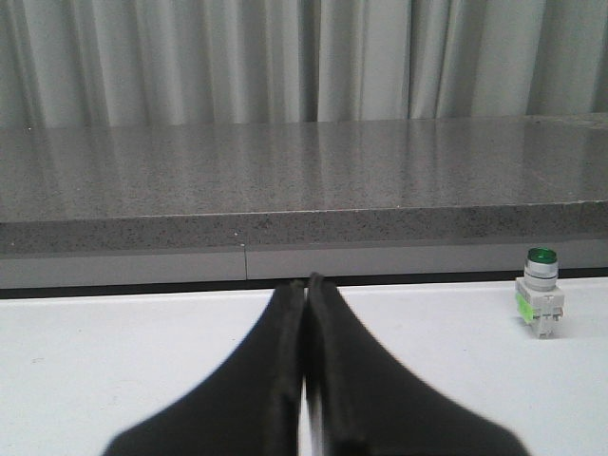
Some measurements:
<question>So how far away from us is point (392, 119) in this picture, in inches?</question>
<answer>43.7 inches</answer>
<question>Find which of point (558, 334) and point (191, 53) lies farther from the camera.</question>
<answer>point (191, 53)</answer>
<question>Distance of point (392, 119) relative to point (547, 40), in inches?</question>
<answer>16.1 inches</answer>
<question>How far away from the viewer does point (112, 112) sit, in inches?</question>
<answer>42.8 inches</answer>
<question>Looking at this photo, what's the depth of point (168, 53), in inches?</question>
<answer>41.3 inches</answer>
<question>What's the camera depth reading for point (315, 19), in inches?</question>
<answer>41.4 inches</answer>
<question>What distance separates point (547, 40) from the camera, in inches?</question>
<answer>43.8 inches</answer>
